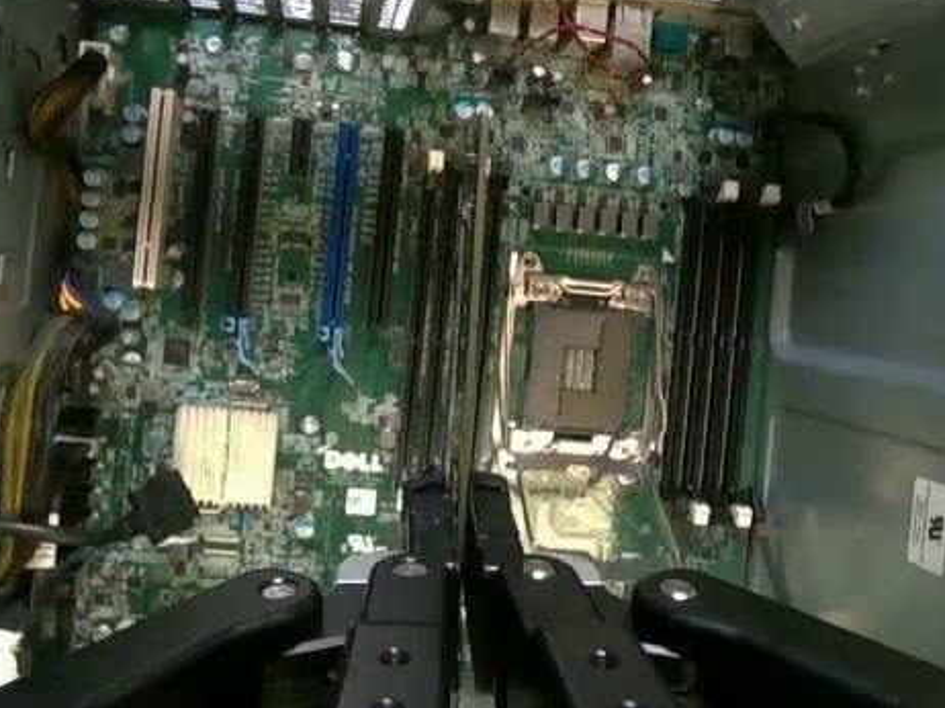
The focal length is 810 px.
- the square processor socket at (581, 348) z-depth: 37.2 centimetres
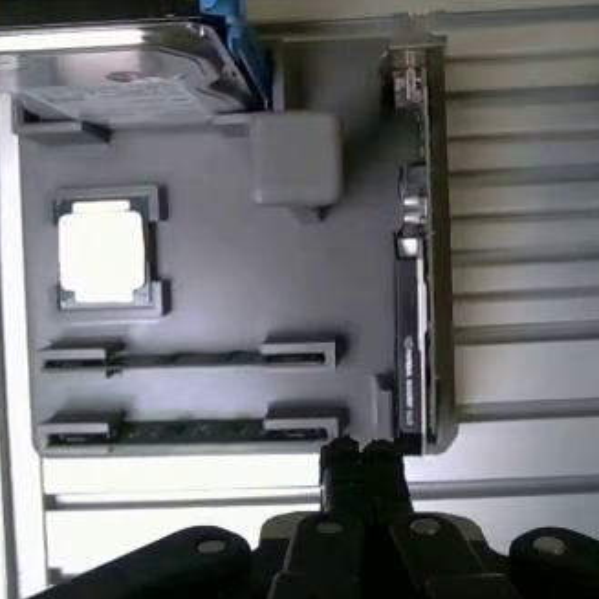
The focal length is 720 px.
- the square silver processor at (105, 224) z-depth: 35.1 centimetres
